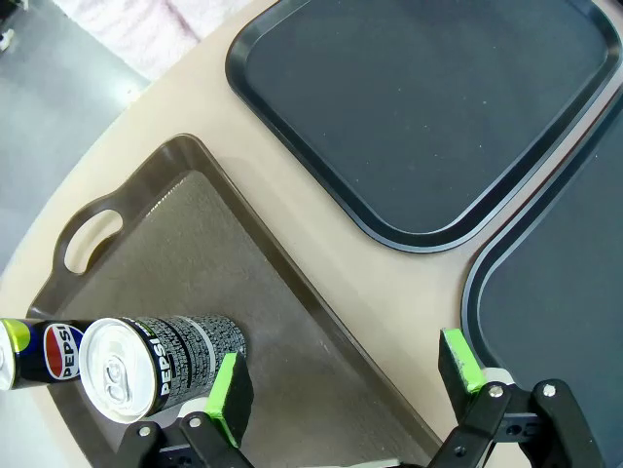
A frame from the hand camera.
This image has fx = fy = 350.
Q: depth from camera for the brown tray at [225, 253]
Give it in centimeters.
A: 26.3 centimetres
Q: depth from camera for the spot at pixel [211, 87]
Give it in centimeters.
A: 29.0 centimetres
Q: depth from camera for the spot at pixel [170, 171]
Give it in centimeters.
A: 27.6 centimetres
Q: depth from camera for the spot at pixel [476, 216]
Give it in centimeters.
A: 23.0 centimetres
Q: depth from camera for the spot at pixel [391, 140]
Give it in centimeters.
A: 24.9 centimetres
Q: depth from camera for the spot at pixel [83, 187]
Give it in centimeters.
A: 30.9 centimetres
Q: Compute the depth of the spot at pixel [99, 153] in camera coordinates. Give it in centimeters.
A: 31.0 centimetres
